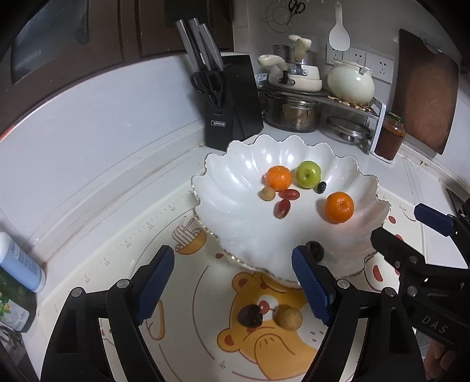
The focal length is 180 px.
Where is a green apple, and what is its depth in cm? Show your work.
Position in the image: (307, 174)
Edges: (308, 160), (308, 189)
Span in the image = 189 - 160 = 29 px
Real span ~ 4.9 cm
Distance from the camera = focal length * real span / span in the image = 180 * 4.9 / 29 = 30.4 cm
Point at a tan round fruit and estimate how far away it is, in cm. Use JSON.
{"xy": [290, 317], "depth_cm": 14.8}
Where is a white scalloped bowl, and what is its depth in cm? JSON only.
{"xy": [235, 203], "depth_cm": 28.5}
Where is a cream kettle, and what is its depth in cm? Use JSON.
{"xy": [351, 80], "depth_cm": 34.3}
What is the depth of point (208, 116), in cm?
40.3
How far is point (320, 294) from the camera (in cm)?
6.9
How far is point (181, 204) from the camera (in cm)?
30.7
